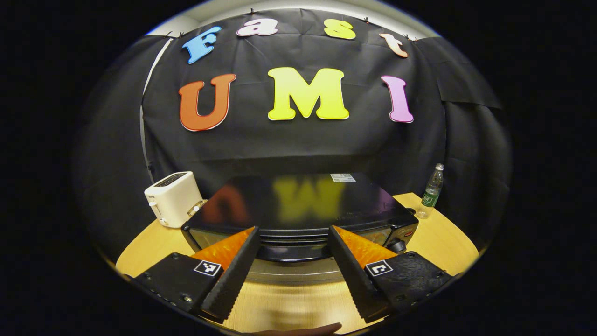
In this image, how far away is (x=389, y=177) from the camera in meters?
0.631

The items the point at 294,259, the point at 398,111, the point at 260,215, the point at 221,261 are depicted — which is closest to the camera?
the point at 221,261

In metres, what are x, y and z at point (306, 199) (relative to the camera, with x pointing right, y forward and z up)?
(0.015, 0.214, -0.048)

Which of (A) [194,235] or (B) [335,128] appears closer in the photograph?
(A) [194,235]

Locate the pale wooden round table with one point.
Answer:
(438, 238)

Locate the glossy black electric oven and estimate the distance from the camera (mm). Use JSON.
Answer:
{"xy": [298, 205], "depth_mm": 199}

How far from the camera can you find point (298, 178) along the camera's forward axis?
296mm

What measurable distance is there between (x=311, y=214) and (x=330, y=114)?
523 millimetres

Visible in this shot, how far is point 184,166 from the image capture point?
1.877 ft

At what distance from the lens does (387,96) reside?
1.756 ft

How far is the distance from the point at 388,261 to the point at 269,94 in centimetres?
64.9

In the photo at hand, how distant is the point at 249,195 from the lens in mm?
230

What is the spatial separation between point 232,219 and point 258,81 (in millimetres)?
608

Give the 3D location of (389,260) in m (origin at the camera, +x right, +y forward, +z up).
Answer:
(0.059, 0.063, -0.064)

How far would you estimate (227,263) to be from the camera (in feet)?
0.245

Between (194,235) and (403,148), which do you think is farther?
(403,148)

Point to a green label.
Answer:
[429, 201]

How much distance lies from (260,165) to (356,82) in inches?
23.99

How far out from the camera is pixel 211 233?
0.139 m

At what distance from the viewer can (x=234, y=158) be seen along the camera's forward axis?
1.919 feet

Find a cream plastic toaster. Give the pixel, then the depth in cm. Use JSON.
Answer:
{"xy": [172, 198], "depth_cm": 32.5}
